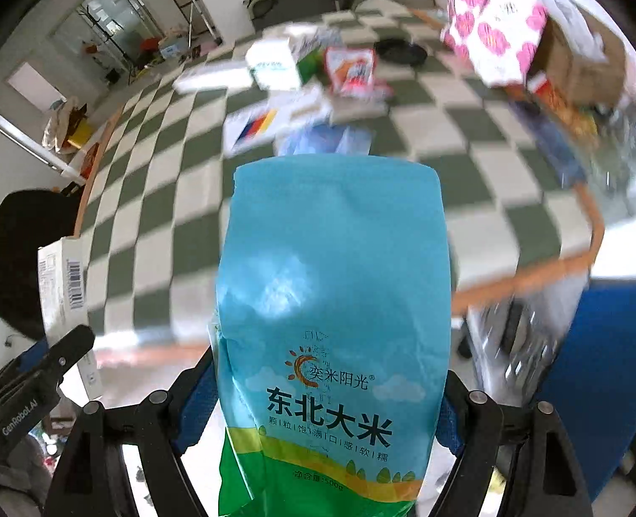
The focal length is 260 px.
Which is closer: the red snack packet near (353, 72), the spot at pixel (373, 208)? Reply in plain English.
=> The spot at pixel (373, 208) sits closer.
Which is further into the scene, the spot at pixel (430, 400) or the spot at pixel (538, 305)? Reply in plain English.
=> The spot at pixel (538, 305) is deeper.
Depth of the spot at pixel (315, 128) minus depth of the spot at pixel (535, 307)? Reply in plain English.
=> -134 millimetres.
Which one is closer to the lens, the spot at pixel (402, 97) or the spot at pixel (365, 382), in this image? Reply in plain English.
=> The spot at pixel (365, 382).
